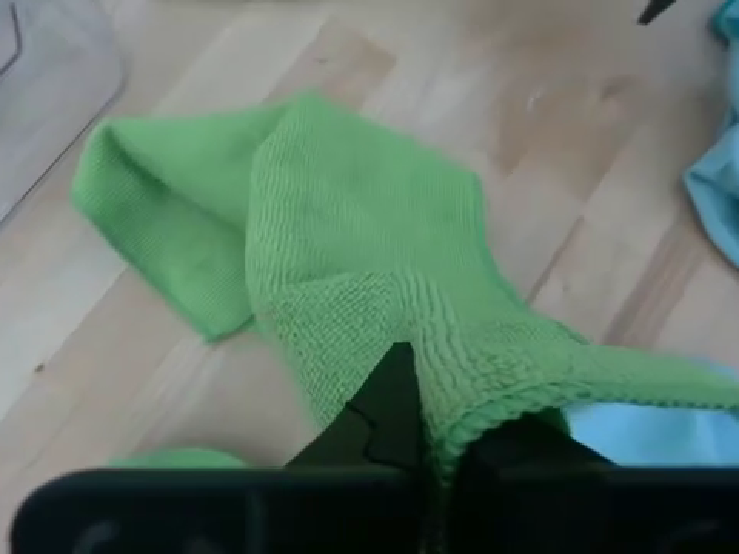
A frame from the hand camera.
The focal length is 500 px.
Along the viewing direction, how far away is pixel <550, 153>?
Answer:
29 centimeters
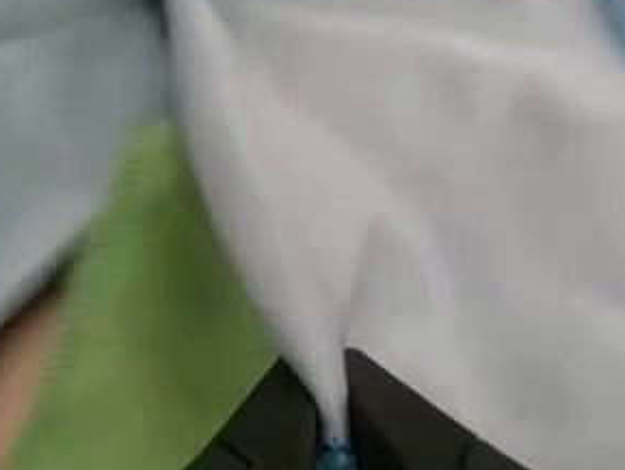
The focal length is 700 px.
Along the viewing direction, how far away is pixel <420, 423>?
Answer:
8 centimeters
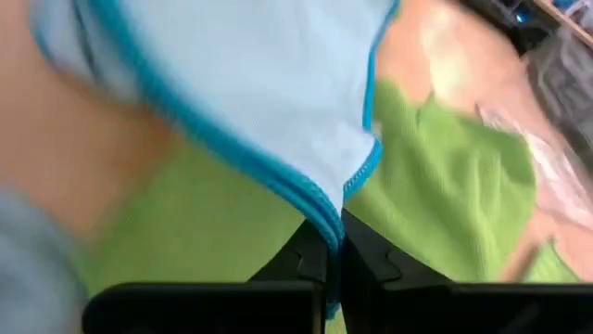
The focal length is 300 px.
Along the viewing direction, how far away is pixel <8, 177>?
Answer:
12 centimeters
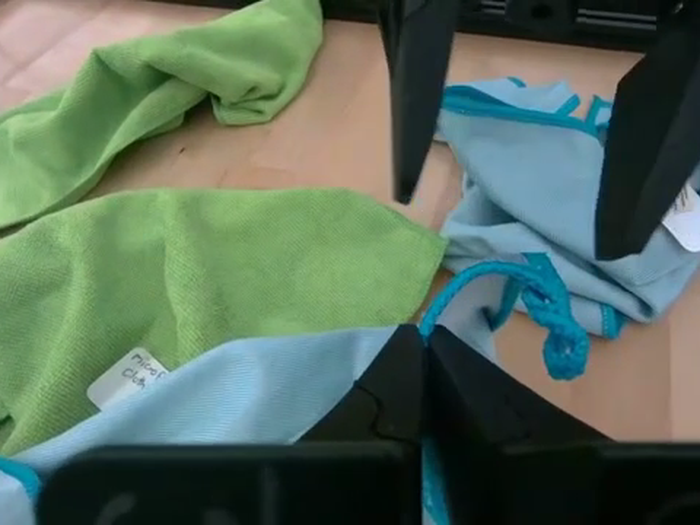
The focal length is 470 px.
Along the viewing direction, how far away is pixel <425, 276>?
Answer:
26 centimeters
